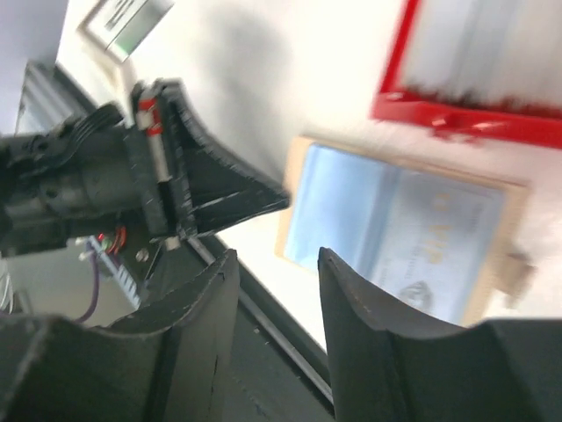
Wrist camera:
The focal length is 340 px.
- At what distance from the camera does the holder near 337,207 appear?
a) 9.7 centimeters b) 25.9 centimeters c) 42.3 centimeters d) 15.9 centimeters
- b
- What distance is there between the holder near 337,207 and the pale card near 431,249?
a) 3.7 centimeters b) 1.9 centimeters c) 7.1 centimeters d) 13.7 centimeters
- c
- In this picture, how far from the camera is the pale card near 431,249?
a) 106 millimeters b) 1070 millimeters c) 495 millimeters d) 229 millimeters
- d
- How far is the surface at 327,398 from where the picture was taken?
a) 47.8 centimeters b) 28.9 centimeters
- b
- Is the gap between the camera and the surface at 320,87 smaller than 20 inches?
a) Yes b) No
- a
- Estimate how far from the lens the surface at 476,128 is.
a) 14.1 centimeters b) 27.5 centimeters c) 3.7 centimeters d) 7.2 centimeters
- a
